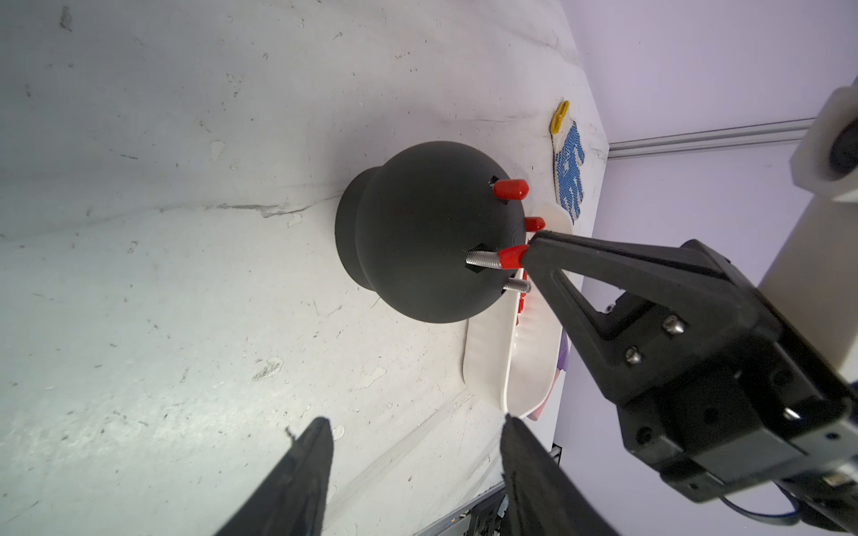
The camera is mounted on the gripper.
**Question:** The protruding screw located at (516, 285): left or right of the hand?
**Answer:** Right!

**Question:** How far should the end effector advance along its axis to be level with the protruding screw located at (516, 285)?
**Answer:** Close to 0.100 metres.

